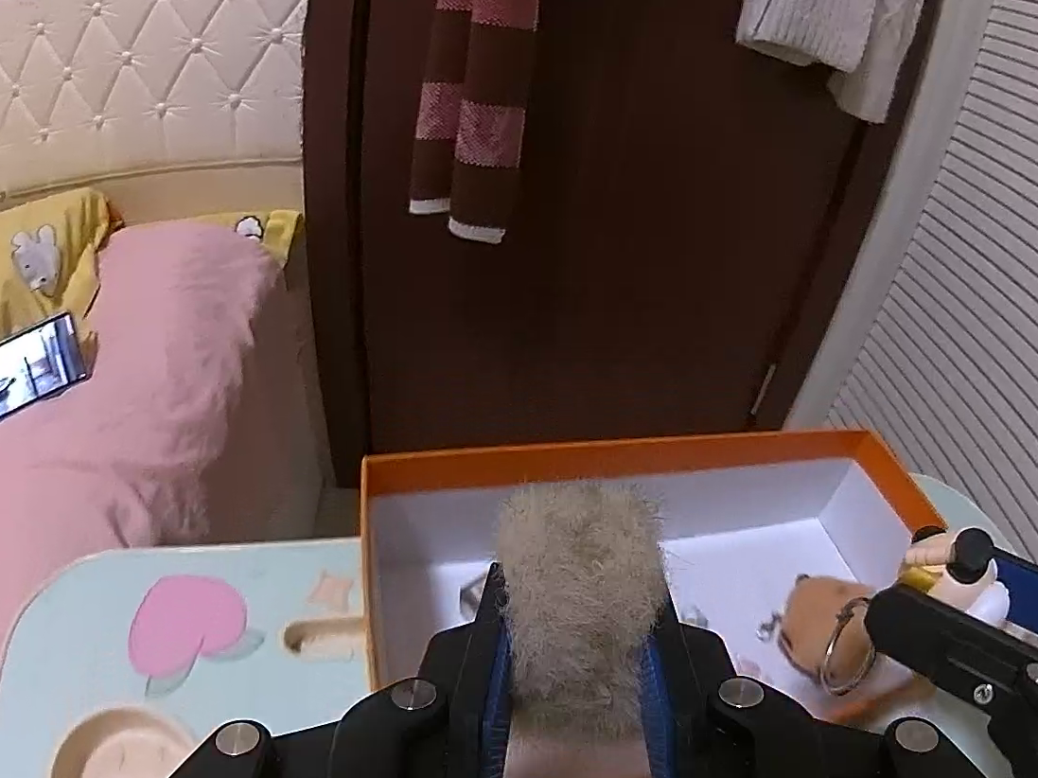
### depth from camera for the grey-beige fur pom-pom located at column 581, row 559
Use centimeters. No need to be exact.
From the viewpoint of this photo, the grey-beige fur pom-pom located at column 581, row 559 is 10 centimeters away.

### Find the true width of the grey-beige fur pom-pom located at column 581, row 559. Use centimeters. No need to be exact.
A gripper closing on the grey-beige fur pom-pom located at column 581, row 559 needs an opening of about 3 centimeters.

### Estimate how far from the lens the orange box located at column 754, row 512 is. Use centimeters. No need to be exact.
The orange box located at column 754, row 512 appears at a camera distance of 28 centimeters.

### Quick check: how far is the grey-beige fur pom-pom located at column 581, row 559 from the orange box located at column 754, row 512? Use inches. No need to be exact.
The 3D distance between the grey-beige fur pom-pom located at column 581, row 559 and the orange box located at column 754, row 512 comes to 8 inches.

